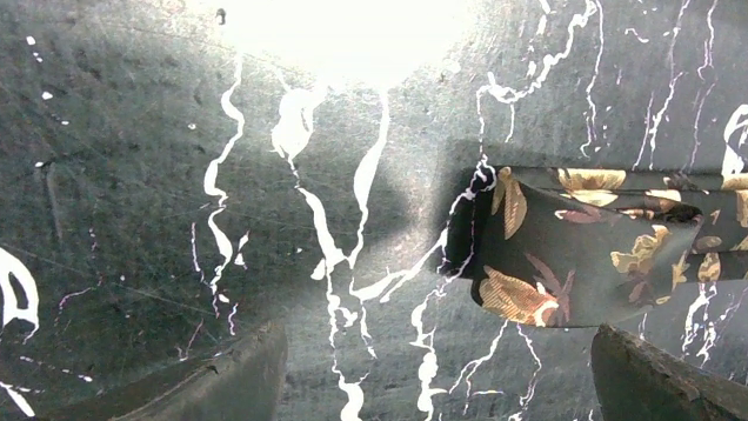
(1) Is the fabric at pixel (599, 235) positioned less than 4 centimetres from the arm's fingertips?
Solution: no
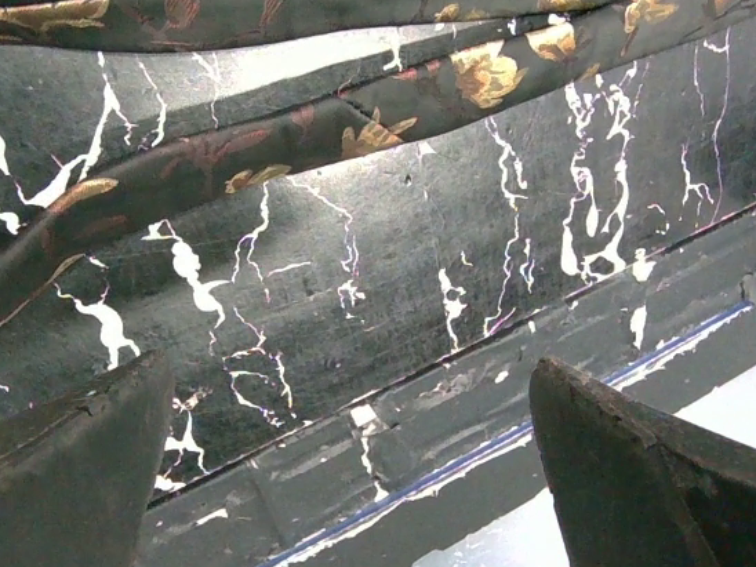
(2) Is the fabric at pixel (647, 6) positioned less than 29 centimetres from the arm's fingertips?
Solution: yes
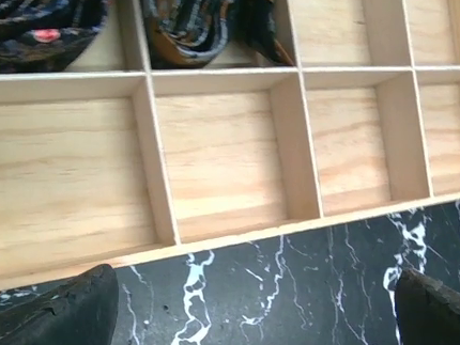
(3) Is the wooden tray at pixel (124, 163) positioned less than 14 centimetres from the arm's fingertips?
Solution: no
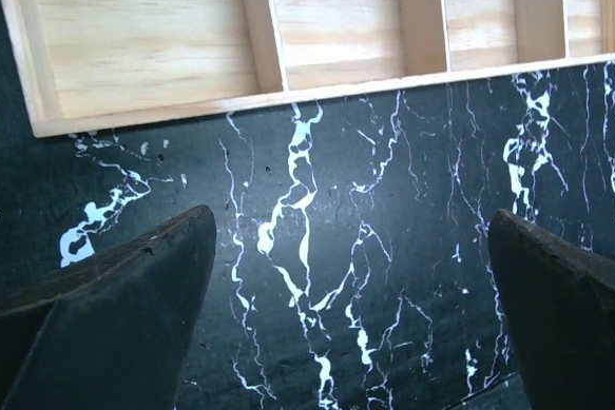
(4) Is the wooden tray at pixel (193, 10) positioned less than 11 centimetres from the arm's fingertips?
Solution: no
